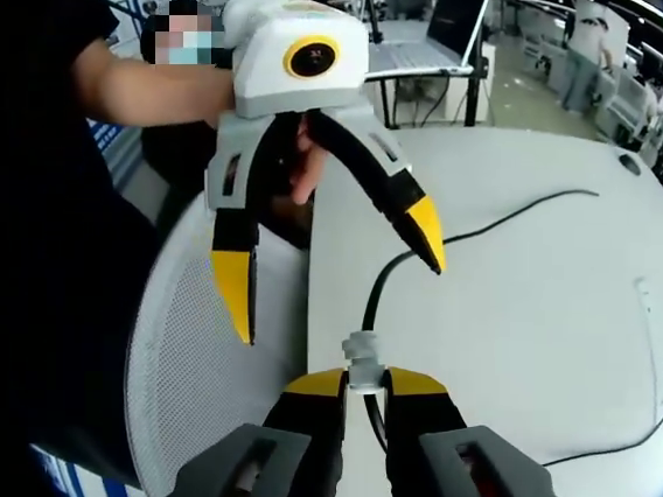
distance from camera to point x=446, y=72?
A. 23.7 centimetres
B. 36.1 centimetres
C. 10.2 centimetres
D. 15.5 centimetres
B
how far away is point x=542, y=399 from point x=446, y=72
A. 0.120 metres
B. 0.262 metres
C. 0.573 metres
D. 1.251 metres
C
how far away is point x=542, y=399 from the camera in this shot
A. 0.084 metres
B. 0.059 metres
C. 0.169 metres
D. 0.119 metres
C
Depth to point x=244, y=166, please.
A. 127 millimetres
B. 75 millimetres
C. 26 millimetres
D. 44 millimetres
A
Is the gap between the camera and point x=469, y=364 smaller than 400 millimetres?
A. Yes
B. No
A
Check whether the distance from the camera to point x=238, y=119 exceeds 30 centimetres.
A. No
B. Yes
A
